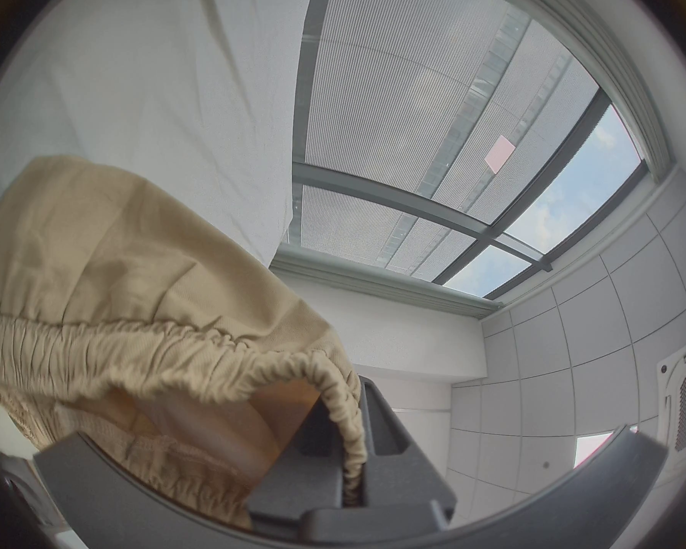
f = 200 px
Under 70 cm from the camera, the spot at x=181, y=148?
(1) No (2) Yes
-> (2)
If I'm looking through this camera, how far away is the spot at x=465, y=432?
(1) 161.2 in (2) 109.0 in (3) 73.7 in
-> (3)
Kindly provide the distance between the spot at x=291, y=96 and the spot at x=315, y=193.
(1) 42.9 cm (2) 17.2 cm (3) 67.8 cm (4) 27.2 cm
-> (3)
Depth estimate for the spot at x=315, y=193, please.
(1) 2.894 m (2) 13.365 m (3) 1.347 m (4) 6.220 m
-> (3)
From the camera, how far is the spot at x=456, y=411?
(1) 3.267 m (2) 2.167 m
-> (2)
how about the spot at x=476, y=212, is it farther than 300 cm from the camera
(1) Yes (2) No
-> (2)
